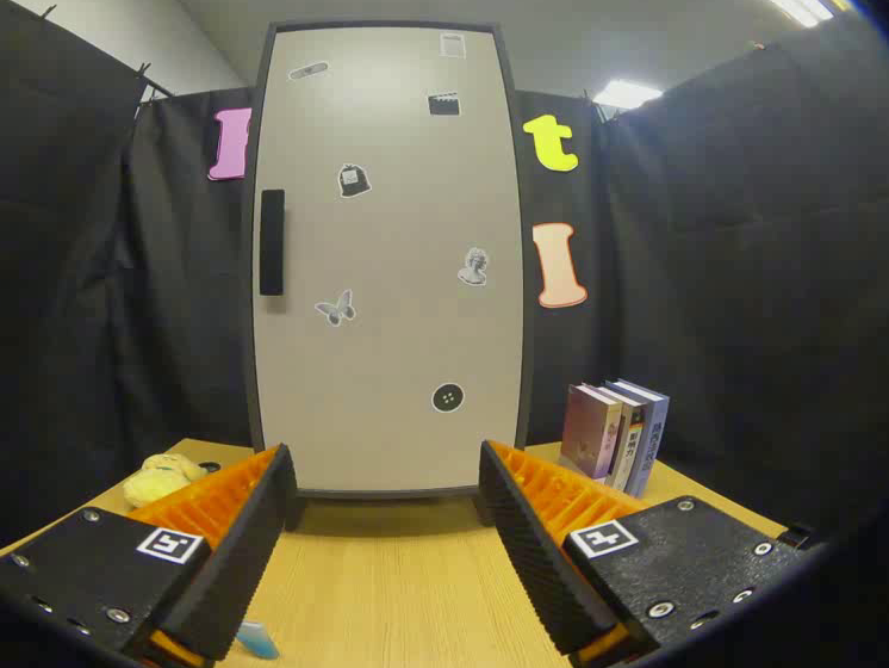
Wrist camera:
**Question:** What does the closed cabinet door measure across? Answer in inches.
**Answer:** 13.1 inches

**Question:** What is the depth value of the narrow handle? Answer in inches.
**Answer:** 17.4 inches

